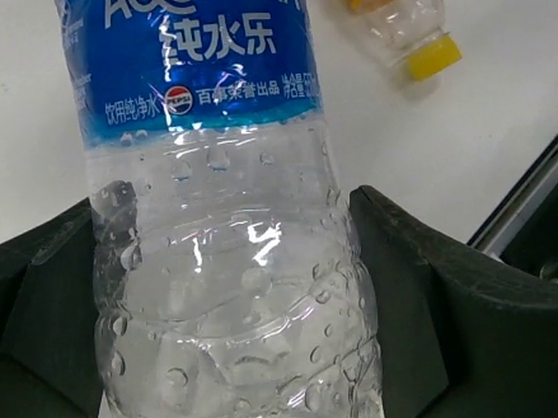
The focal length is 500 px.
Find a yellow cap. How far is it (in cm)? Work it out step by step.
Position in the image: (434, 57)
Endpoints: (410, 70), (457, 45)
Size in pixels = √((457 − 410)² + (70 − 45)²) = 53 px
Actual size ≈ 3.2 cm
Distance = focal length × actual size / size in pixels = 500 × 3.2 / 53 = 30.2 cm
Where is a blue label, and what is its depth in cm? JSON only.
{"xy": [188, 45], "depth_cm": 9.5}
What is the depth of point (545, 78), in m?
0.37
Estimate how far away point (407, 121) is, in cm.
32.8
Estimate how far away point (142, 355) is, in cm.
9.5
